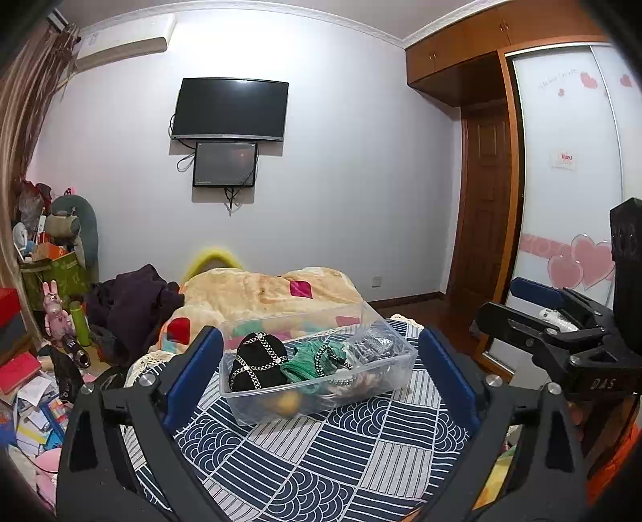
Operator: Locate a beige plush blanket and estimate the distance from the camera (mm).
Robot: x=273, y=293, 856 mm
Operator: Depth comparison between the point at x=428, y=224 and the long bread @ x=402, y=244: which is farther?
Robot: I can't tell, because I don't see any long bread.
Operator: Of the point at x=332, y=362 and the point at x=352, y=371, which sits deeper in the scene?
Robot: The point at x=332, y=362 sits farther back.
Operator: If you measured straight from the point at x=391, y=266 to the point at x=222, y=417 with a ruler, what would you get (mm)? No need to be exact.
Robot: Roughly 2002 mm.
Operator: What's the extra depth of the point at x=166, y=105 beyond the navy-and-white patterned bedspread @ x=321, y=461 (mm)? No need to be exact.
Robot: by 942 mm
